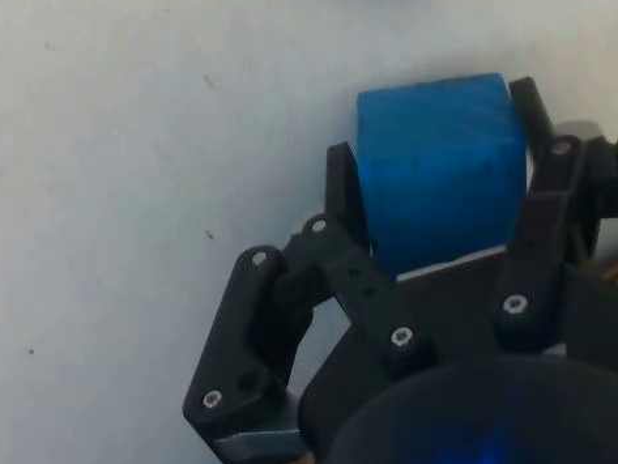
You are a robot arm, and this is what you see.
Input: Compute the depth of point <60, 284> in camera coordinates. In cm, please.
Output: 35.7 cm
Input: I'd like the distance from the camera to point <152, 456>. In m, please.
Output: 0.421 m
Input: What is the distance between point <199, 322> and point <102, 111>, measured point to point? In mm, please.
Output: 108 mm
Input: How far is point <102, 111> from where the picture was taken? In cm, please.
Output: 30.8 cm
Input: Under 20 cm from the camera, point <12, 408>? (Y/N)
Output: N
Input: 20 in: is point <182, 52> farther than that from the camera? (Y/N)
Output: N
